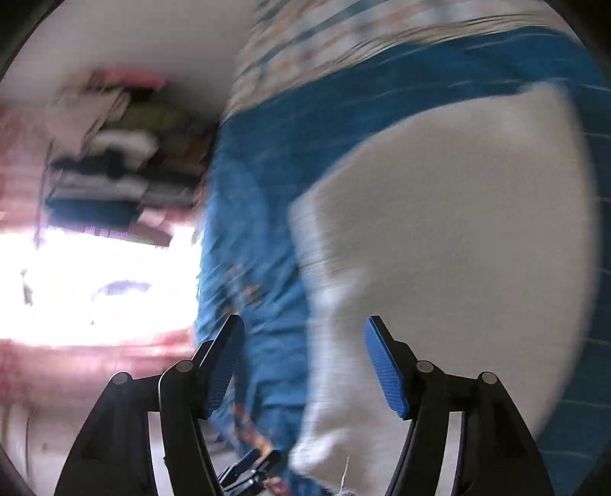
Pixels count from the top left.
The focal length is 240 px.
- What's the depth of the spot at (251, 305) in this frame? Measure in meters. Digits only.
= 0.352
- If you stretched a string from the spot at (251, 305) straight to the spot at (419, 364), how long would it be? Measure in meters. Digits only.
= 0.307
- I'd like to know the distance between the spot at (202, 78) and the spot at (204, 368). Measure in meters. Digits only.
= 1.231
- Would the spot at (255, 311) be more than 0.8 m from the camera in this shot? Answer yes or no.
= no
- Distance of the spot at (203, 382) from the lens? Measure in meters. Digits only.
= 0.069
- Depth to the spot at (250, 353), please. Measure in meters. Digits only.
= 0.344
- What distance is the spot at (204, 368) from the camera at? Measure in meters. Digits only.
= 0.074
